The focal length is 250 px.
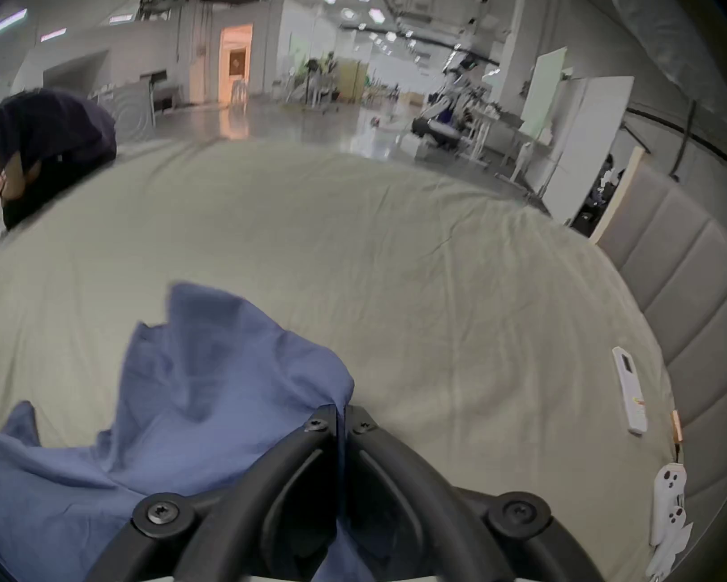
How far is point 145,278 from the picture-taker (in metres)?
0.209

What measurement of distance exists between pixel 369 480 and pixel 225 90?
7693mm

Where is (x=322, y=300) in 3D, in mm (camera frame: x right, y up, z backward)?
(-39, -9, -239)

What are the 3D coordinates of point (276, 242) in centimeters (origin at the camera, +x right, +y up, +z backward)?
(-10.3, 5.9, -28.8)

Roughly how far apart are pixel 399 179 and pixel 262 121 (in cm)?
392.9

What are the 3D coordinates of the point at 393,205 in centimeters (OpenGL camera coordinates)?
(5.2, 14.3, -41.1)

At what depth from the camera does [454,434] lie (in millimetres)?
172

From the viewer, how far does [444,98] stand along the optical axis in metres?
2.739

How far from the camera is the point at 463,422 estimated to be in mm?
180

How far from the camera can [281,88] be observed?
463.0 cm

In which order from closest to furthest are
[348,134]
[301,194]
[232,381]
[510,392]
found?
1. [232,381]
2. [510,392]
3. [301,194]
4. [348,134]

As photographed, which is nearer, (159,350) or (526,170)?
(159,350)

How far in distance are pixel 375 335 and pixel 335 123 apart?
415.5cm

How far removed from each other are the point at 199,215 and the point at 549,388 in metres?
0.492

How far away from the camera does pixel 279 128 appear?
9.507 feet

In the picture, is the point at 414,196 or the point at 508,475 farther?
the point at 414,196

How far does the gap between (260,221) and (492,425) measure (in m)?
0.350

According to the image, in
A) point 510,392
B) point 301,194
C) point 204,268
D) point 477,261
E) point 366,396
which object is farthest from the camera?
point 301,194

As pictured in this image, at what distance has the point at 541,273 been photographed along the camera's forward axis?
1.215 feet

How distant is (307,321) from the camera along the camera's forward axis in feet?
0.720

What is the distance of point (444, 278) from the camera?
0.984 ft

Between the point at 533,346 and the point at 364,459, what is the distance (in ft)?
0.879
